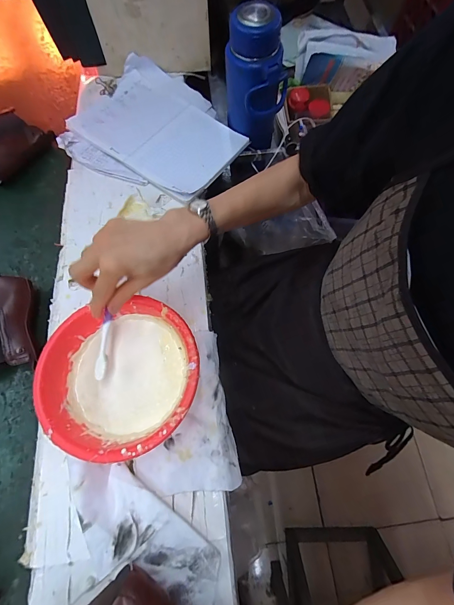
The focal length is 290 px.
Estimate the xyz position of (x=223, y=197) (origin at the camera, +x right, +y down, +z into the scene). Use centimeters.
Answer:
(-0.5, -13.5, 36.1)

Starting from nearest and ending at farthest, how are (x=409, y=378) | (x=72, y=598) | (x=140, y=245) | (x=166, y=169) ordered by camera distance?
(x=409, y=378) → (x=140, y=245) → (x=72, y=598) → (x=166, y=169)

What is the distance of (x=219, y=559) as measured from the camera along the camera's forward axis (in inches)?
13.97

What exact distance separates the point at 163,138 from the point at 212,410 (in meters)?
0.519

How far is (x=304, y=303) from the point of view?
0.428 metres

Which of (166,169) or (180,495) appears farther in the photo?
(166,169)

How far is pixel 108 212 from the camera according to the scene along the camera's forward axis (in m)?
0.514

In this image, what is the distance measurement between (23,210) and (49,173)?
0.089m

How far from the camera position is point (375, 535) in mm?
980

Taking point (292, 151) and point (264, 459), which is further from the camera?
point (292, 151)

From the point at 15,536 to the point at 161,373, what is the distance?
0.281 meters

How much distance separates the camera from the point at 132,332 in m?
0.420

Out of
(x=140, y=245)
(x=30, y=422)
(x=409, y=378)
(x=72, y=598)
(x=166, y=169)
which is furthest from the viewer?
(x=166, y=169)

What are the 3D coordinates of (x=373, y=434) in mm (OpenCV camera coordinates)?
(213, 190, 427)

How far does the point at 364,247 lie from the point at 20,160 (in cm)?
64.1

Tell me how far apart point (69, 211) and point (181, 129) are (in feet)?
0.919

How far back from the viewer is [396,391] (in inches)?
9.82

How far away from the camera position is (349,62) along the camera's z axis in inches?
22.49

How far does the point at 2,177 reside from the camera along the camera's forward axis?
541mm

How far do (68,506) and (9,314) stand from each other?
0.891 ft

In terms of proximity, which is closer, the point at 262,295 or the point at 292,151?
the point at 262,295

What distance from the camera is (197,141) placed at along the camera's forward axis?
57.0 centimetres

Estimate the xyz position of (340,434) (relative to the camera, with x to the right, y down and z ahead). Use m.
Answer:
(0.168, 0.193, 0.433)
